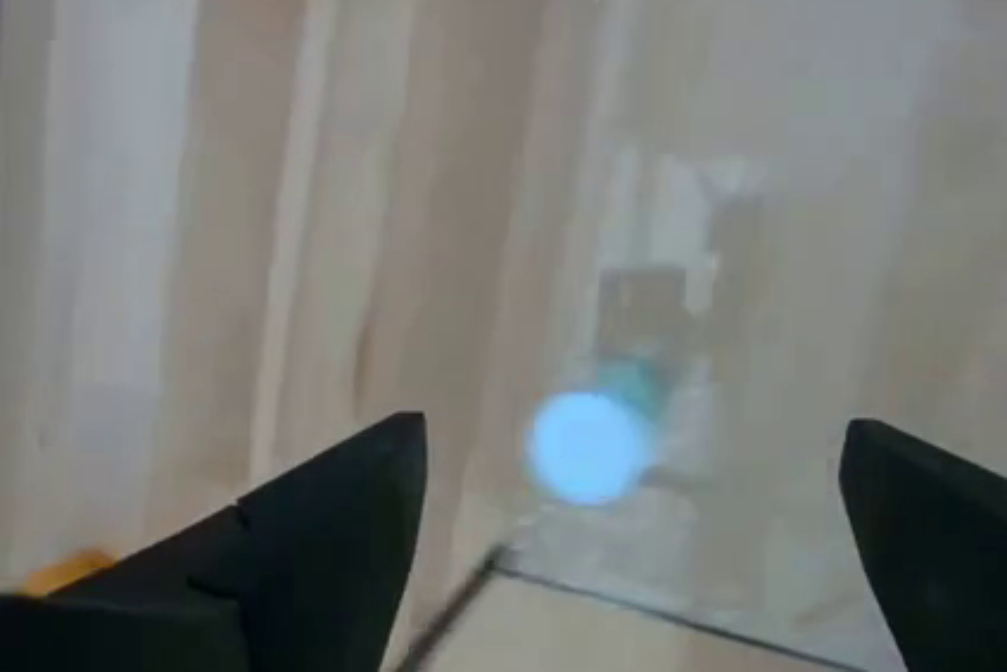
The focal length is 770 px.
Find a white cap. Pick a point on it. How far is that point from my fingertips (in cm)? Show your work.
Where the fingertips would meet: at (638, 458), depth ~ 11.0 cm
White cap: at (590, 433), depth ~ 17.5 cm
Forward = object depth - fingertip depth = 17.5 - 11.0 = 6.5 cm
Right of the fingertips ~ -0.5 cm
Down from the fingertips ~ 0.6 cm
Total distance = sqrt(forward**2 + right**2 + down**2) = sqrt(6.5**2 + (-0.5)**2 + 0.6**2) = 6.5 cm
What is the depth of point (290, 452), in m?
0.316
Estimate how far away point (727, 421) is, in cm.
23.0
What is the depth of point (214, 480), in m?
0.326
